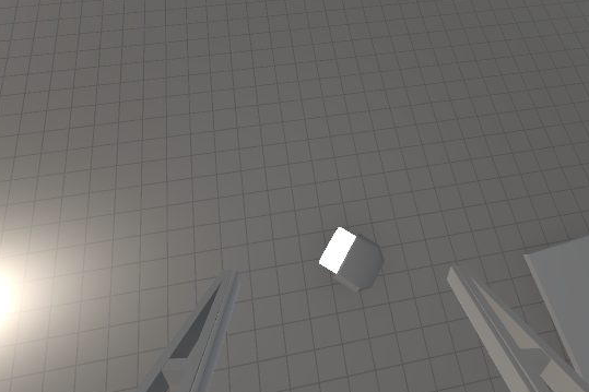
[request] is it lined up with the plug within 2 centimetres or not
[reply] No.
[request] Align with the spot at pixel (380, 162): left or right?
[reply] right
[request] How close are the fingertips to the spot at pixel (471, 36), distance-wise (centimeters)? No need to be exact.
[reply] 21
